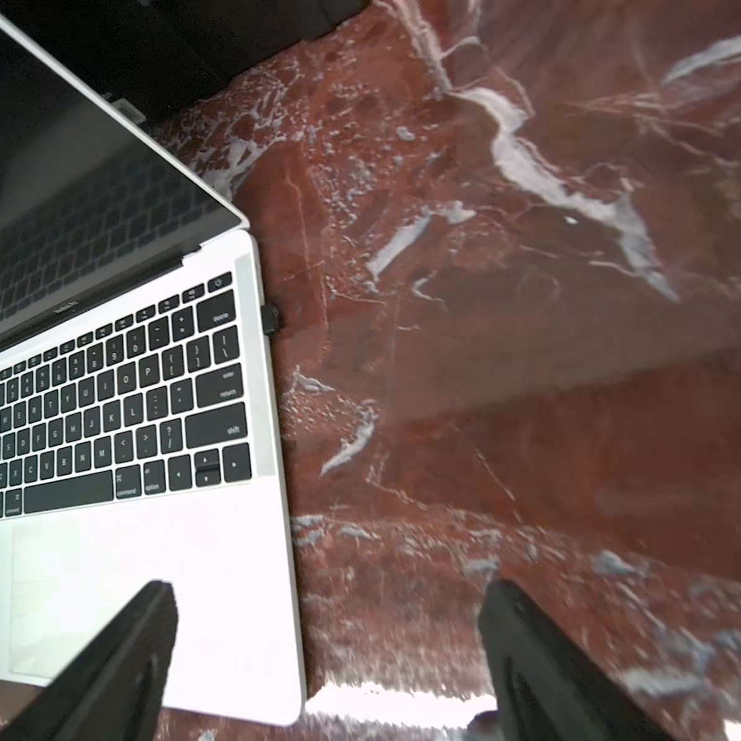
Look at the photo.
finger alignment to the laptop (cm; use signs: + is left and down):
+14.0, -6.8
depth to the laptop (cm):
18.2
